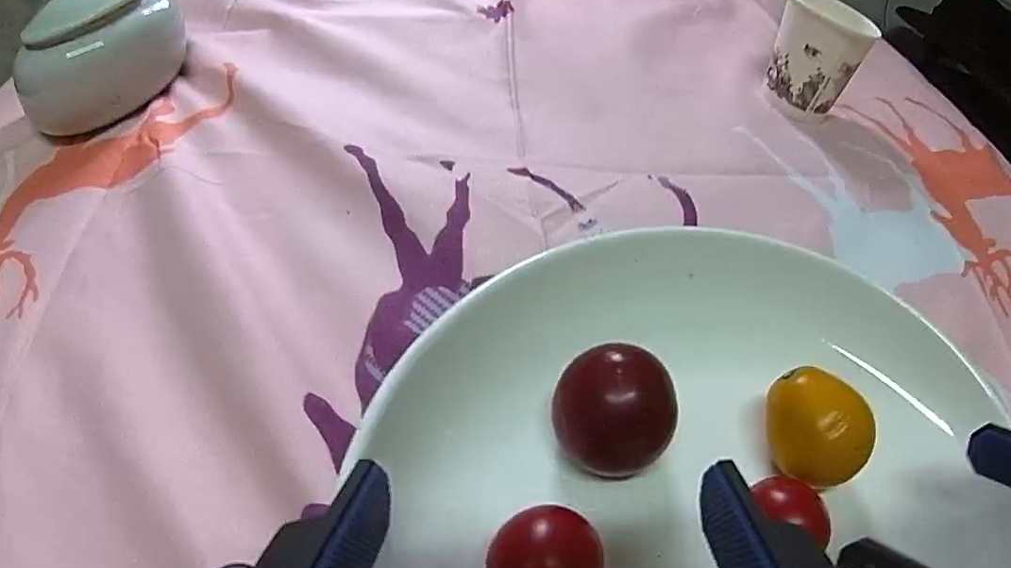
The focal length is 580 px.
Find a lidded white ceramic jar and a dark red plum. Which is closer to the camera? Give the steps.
Lidded white ceramic jar: pixel (100, 50), depth ≈ 25.8 cm
Dark red plum: pixel (615, 410), depth ≈ 16.5 cm
Compare the depths: 16.5 < 25.8
Answer: dark red plum
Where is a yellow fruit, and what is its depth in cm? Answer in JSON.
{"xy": [819, 425], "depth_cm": 16.9}
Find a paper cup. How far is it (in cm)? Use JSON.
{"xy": [817, 52], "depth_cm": 32.4}
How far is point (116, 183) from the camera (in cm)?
25.7
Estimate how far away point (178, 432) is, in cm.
17.8
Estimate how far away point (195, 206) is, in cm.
24.2
